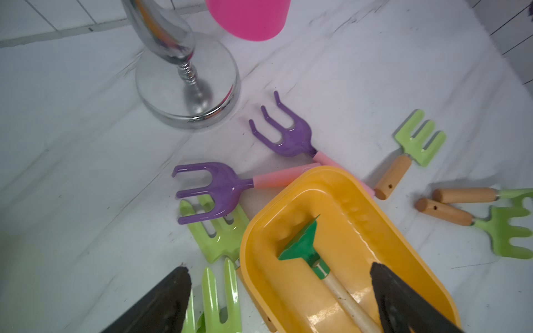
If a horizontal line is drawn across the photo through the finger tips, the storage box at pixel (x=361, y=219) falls above it.
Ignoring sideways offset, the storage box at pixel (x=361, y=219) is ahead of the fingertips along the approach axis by 13.2 centimetres.
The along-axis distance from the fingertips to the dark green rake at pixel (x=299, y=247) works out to 11.3 centimetres.
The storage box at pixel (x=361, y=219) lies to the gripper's right.
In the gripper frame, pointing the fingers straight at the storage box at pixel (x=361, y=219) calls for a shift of 11.5 centimetres to the right and 8.4 centimetres down.
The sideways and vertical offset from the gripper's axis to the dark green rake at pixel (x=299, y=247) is 3.3 centimetres to the right and 11.3 centimetres down.
